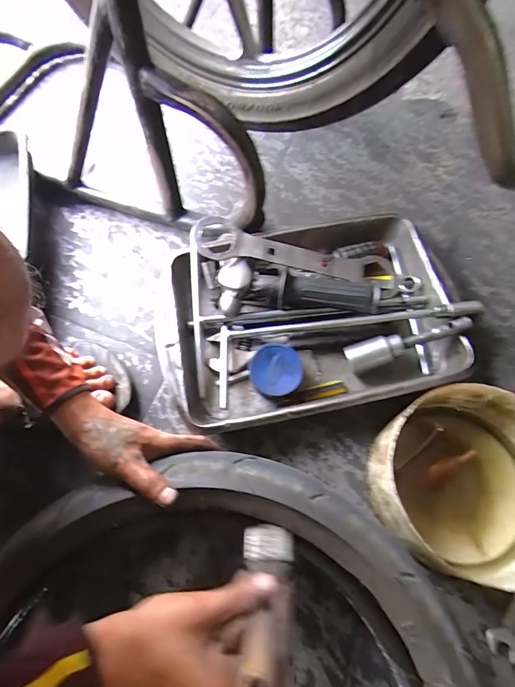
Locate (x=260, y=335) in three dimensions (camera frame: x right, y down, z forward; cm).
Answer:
(0.3, -0.9, 47.1)

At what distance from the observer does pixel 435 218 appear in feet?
1.829

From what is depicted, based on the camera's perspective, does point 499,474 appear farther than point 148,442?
Yes

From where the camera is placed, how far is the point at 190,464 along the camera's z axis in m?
0.353

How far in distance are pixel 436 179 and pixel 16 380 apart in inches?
25.03

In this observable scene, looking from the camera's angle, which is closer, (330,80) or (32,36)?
(330,80)

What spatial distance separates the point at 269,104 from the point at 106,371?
410 mm

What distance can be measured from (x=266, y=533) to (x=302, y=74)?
1.667 feet

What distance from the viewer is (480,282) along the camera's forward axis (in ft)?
1.707

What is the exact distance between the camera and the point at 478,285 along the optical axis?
51.8cm

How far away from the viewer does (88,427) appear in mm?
343

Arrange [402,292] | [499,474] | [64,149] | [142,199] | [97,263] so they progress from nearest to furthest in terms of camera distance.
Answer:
[499,474], [402,292], [97,263], [142,199], [64,149]

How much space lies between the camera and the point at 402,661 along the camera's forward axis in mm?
300

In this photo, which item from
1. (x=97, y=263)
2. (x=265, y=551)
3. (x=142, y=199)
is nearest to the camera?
(x=265, y=551)

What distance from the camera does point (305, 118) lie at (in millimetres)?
492

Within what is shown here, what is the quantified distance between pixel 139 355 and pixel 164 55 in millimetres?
412

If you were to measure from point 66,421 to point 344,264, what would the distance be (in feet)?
1.208

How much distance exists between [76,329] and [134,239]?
16.5cm

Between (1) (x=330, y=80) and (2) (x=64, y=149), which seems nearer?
(1) (x=330, y=80)

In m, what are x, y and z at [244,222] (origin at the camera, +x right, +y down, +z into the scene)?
(-0.017, -0.157, 0.486)

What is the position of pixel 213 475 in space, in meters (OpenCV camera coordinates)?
(-0.040, 0.120, 0.342)

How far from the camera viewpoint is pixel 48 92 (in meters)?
0.740

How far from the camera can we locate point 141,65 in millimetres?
367
